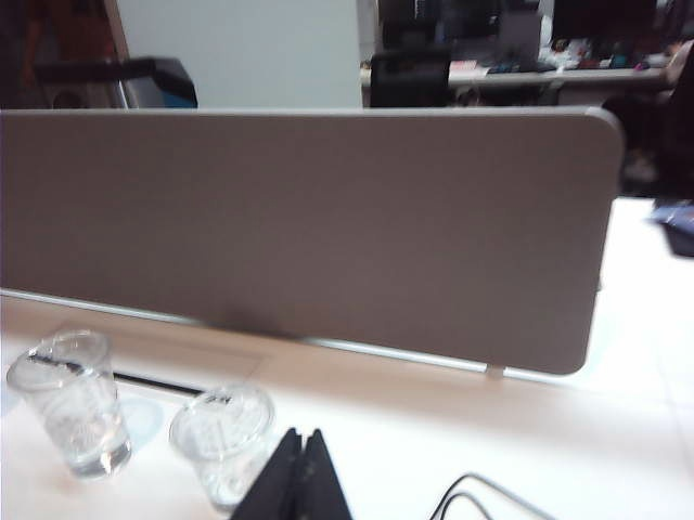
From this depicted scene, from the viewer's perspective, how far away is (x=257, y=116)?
57.5cm

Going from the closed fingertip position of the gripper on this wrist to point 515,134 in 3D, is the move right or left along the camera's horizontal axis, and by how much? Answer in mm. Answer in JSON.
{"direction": "right", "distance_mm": 170}

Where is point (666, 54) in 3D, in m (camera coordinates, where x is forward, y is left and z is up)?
(3.279, -2.081, 1.356)

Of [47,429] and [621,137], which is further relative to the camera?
[47,429]

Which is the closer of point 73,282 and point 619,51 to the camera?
point 73,282

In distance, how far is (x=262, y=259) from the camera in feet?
2.210

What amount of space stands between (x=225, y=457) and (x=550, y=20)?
3.864 metres

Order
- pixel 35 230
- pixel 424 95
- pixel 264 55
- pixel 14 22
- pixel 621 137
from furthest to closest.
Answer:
pixel 424 95, pixel 264 55, pixel 14 22, pixel 35 230, pixel 621 137

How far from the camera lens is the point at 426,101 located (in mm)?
3074

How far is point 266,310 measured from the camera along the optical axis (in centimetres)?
72.1

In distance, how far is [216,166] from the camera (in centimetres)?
62.5

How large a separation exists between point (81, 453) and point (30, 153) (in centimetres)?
45.3

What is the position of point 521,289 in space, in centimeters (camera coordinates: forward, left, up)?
(56.5, -19.2, -3.6)

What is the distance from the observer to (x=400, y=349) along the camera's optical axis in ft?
2.200

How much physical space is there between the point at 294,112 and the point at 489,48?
11.124 feet

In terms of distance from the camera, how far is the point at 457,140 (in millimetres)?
510

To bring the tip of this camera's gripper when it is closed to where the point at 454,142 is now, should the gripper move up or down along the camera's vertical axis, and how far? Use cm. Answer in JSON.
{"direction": "up", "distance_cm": 15.8}

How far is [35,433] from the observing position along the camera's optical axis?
61.1 centimetres

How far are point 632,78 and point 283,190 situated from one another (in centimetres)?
331.0

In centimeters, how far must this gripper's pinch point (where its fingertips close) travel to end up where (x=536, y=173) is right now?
46.4

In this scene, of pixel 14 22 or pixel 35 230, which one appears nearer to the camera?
pixel 35 230

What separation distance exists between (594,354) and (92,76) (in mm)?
1189

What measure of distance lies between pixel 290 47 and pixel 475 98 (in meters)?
1.996

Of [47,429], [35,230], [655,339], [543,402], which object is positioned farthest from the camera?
[35,230]

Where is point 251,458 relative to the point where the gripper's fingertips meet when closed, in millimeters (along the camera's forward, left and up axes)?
(361, 85, -148)

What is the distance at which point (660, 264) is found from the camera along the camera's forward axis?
88.1 centimetres

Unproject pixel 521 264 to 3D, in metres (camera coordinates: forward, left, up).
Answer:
(0.551, -0.187, -0.007)
